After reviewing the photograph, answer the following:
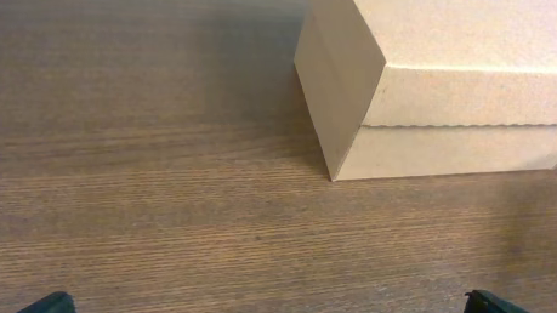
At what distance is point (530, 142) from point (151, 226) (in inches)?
10.25

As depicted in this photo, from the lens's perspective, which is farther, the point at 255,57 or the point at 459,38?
the point at 255,57

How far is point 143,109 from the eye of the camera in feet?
0.93

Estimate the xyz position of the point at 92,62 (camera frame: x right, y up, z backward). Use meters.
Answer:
(-0.145, 0.073, -0.308)

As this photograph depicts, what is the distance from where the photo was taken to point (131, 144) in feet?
0.86

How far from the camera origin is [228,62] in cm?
33.5

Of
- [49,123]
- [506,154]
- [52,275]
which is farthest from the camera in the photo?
[506,154]

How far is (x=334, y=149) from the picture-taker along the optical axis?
26.5 centimetres

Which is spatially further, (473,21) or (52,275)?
(473,21)

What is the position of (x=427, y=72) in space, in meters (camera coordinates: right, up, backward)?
(0.075, 0.042, -0.200)

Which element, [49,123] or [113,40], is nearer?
[49,123]

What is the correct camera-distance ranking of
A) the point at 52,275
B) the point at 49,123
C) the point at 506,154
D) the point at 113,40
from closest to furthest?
the point at 52,275 → the point at 49,123 → the point at 506,154 → the point at 113,40

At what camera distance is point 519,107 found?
0.24 m

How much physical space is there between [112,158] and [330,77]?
0.15 m

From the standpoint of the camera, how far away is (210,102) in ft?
0.99

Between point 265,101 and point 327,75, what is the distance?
6.1cm

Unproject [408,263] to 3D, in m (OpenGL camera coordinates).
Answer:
(0.080, -0.066, -0.241)

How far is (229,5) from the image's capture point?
39.2cm

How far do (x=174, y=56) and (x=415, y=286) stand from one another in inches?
9.91

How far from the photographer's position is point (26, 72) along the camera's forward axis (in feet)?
0.95

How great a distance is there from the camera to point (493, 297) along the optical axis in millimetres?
86

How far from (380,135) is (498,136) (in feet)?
0.29

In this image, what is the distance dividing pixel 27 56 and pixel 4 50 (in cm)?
1.9
